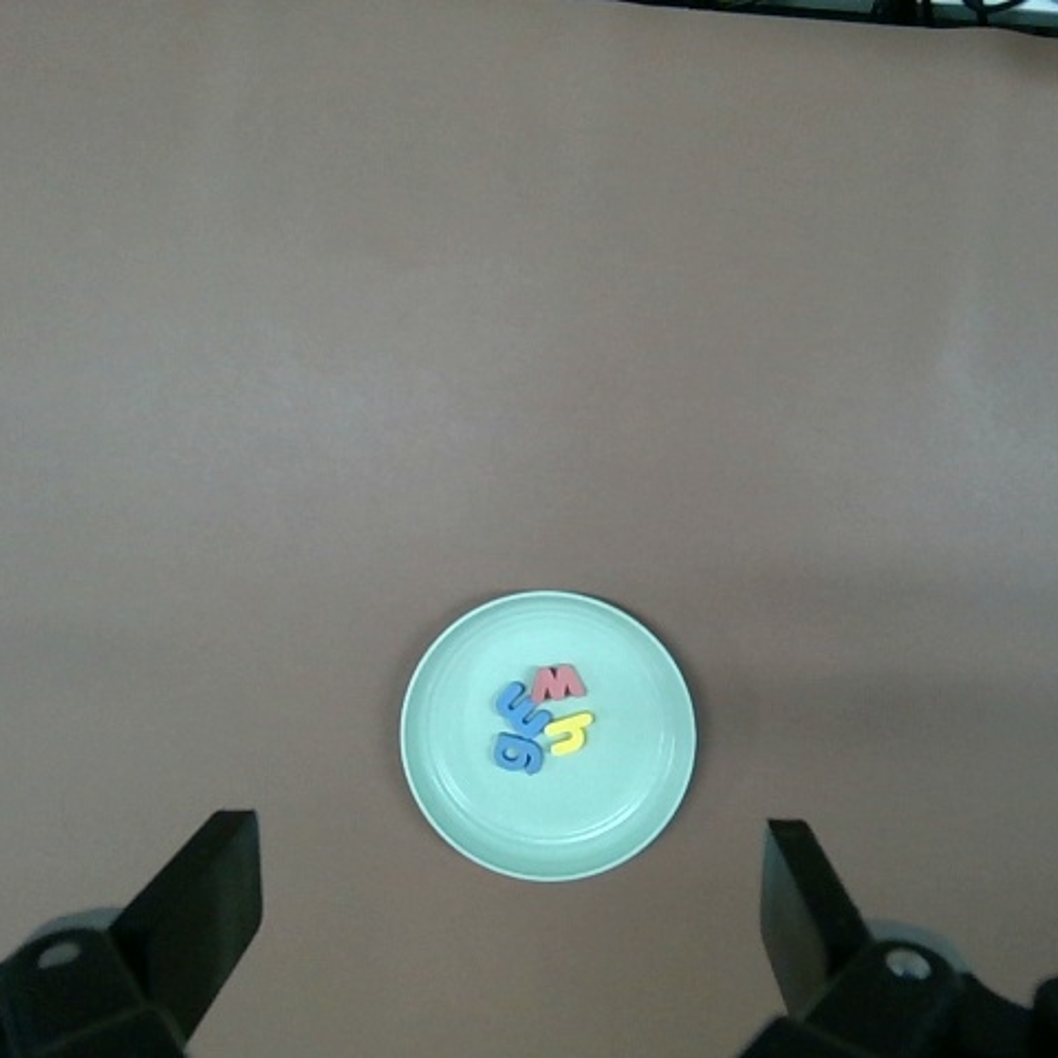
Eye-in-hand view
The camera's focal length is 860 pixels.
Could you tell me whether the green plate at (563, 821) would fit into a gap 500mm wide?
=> yes
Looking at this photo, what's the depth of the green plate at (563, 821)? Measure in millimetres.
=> 598mm or so.
